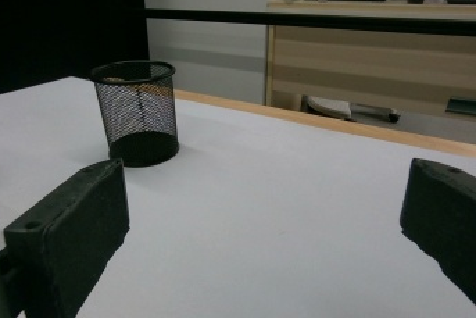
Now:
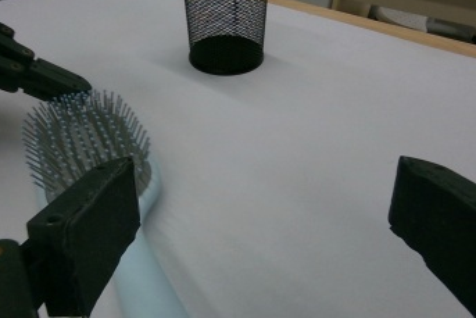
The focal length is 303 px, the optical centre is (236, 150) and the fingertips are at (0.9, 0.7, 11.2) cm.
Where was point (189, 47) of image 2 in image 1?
[108, 146]
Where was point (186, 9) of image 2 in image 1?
[101, 111]
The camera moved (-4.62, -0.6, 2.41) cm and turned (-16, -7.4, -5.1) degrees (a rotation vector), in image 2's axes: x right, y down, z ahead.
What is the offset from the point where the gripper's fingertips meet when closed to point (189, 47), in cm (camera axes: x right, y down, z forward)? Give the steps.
Same point in image 1: (108, 146)
Lens distortion: small
With the camera's turn undone = (108, 146) rotated by (16, 7.4, 5.1) degrees = (152, 51)
Shift in x = 152 - 189 = -37 px
Pixels from centre = 152 - 236 = -84 px
Depth = (focal length × move right - pixels from centre × move ahead) / shift = (303 × (-4.62) - (-84) × 2.41) / (-37) = (-1399.86 - (-202.44)) / (-37) = -1197.42 / (-37) = 32.4 cm
Right of the camera = (x - centre x) × depth / focal length = (189 - 236) × 32.4 / 303 = -5.0 cm
Down from the camera = (y - centre y) × depth / focal length = (47 - 150) × 32.4 / 303 = -11.0 cm
From the fingertips = (right, down, depth) - fingertips = (-5.0, -11.0, 32.4) - (0.9, 0.7, 11.2) = (-5.9, -11.7, 21.2) cm
Between the fingers? no
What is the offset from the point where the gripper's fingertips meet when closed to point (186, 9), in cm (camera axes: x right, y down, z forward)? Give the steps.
Same point in image 1: (101, 111)
Lens distortion: small
With the camera's turn undone = (101, 111) rotated by (16, 7.4, 5.1) degrees = (145, 13)
Shift in x = 145 - 186 = -41 px
Pixels from centre = 145 - 236 = -91 px
Depth = (focal length × move right - pixels from centre × move ahead) / shift = (303 × (-4.62) - (-91) × 2.41) / (-41) = (-1399.86 - (-219.31)) / (-41) = -1180.55 / (-41) = 28.8 cm
Right of the camera ≈ -4.8 cm
Down from the camera ≈ -13.6 cm
From the fingertips = (right, down, depth) - fingertips = (-4.8, -13.6, 28.8) - (0.9, 0.7, 11.2) = (-5.7, -14.3, 17.6) cm
Between the fingers? no
